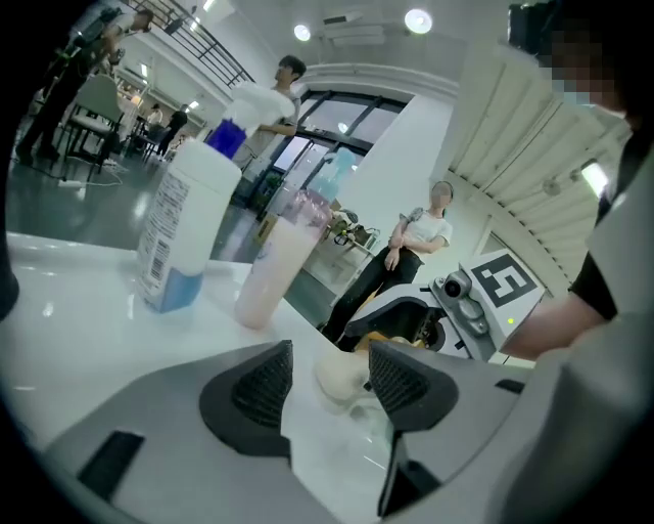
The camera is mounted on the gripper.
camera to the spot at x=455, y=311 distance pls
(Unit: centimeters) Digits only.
13.4
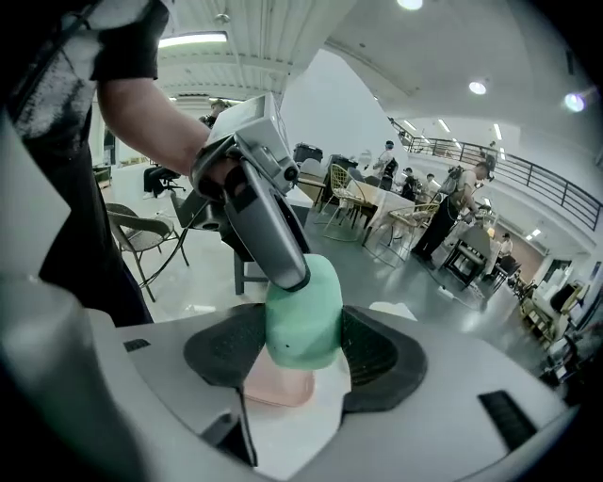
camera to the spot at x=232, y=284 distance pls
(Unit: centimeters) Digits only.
105.9
